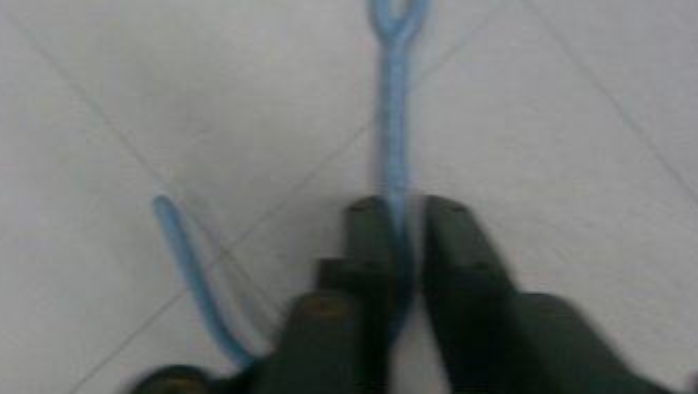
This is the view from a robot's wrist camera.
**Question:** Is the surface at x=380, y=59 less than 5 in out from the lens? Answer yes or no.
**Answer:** Yes.

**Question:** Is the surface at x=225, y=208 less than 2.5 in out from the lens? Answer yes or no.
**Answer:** No.

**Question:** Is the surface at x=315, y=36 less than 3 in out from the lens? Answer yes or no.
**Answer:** No.

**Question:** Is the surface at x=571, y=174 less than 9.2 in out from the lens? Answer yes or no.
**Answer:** Yes.

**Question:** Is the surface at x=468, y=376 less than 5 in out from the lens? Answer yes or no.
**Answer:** Yes.

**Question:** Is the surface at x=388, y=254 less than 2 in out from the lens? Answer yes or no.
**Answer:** No.

